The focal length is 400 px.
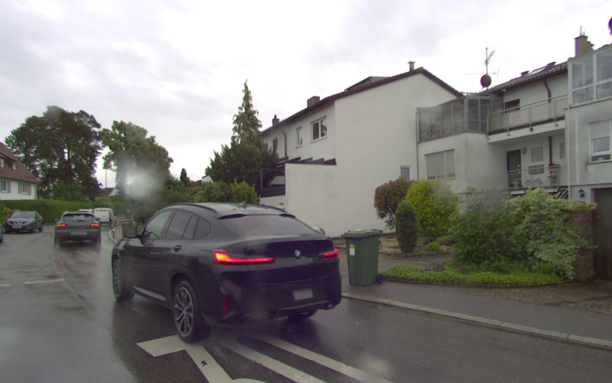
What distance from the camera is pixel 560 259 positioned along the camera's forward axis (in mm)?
8202

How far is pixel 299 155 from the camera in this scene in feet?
86.3

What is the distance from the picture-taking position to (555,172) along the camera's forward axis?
808 inches

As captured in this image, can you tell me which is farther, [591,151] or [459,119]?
[459,119]

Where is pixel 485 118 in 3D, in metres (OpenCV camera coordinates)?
(10.65, -4.21, 24.47)

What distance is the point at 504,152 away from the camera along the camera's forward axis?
23163 mm

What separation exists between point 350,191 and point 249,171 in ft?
21.4

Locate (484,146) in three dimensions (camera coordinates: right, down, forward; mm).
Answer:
(9730, -2339, 22438)

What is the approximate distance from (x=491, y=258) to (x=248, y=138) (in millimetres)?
20819

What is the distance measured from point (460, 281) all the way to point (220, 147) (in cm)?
2056

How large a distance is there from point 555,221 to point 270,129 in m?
22.1

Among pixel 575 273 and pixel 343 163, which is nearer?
pixel 575 273

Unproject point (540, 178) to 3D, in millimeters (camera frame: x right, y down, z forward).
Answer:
(11430, -605, 20024)

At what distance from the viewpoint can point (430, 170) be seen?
79.9 feet

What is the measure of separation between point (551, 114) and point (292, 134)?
1473 cm

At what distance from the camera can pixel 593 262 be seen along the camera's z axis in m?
8.26

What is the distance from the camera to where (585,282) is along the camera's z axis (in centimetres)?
818

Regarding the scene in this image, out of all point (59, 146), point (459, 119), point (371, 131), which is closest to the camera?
point (371, 131)

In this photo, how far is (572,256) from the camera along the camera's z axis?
26.7 ft

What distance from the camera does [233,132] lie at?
27.7m

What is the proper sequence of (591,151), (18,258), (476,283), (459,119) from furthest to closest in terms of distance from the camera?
(459,119)
(591,151)
(18,258)
(476,283)

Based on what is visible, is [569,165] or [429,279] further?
[569,165]

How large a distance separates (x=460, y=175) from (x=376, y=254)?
19.5m
